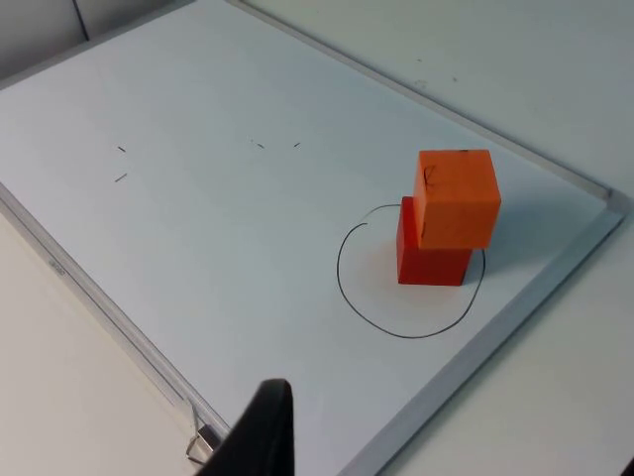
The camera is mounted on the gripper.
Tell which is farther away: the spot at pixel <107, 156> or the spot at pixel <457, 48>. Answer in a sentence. Comparing the spot at pixel <107, 156> with the spot at pixel <457, 48>, the object at greater depth is the spot at pixel <457, 48>.
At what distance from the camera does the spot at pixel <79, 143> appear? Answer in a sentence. In camera coordinates, the spot at pixel <79, 143> has a depth of 61 cm.
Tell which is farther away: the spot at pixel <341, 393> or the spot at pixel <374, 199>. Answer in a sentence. Between the spot at pixel <341, 393> and the spot at pixel <374, 199>, the more distant from the lens is the spot at pixel <374, 199>.
